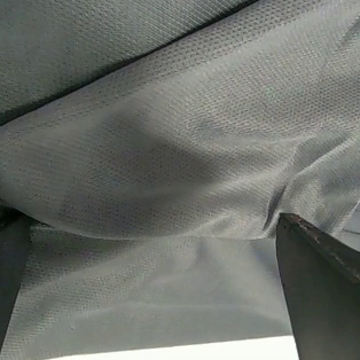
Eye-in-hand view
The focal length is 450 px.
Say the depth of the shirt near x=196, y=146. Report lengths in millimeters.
157 millimeters.

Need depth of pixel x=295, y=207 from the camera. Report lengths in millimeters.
214 millimeters.

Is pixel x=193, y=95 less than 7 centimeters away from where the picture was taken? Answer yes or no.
No.

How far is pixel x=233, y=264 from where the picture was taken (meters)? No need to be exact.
0.24 meters.

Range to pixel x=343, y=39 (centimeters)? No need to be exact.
16 centimeters.

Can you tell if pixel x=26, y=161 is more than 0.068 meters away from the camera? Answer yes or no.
Yes.

